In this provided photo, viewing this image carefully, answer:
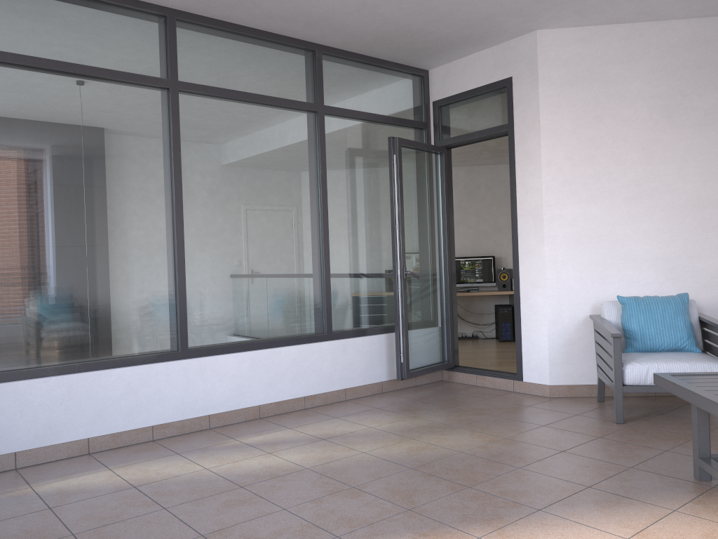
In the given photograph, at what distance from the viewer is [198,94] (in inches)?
173

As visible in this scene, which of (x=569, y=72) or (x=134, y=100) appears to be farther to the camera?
(x=569, y=72)

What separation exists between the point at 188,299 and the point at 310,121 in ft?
5.72

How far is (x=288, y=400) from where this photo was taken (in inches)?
186

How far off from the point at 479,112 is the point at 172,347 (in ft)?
10.5

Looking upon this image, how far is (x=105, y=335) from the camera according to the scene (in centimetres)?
395

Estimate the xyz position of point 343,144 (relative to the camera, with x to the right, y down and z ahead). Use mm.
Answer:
(-126, -1047, 5199)

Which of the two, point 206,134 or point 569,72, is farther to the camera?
point 569,72

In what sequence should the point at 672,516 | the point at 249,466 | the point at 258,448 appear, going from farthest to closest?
the point at 258,448, the point at 249,466, the point at 672,516

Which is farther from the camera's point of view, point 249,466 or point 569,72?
point 569,72

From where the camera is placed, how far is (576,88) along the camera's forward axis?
4.87m

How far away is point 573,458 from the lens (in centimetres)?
339

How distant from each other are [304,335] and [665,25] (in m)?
3.69

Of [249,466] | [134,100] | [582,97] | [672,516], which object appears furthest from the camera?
[582,97]

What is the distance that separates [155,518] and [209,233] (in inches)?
84.3

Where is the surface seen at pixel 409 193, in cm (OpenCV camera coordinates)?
(43, -65, 531)

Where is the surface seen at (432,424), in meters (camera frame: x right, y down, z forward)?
(0.50, 1.05, 4.21)

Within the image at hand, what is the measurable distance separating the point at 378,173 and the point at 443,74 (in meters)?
1.15

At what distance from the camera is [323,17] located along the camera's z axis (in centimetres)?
450

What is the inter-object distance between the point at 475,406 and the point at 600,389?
94cm

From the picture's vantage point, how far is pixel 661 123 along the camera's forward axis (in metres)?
4.81

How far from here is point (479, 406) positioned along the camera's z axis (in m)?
4.70

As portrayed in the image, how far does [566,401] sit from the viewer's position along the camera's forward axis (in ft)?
15.7
